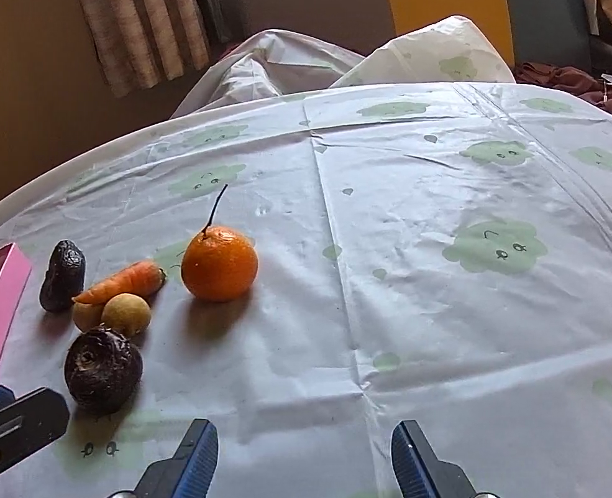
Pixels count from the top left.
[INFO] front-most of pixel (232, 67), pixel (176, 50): Pixel (232, 67)
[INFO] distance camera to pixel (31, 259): 28.9 cm
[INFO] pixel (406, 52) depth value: 53.7 cm
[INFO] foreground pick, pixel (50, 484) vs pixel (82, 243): Pixel (50, 484)
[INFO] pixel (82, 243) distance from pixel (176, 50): 83.6 cm
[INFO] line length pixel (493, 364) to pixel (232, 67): 67.3 cm
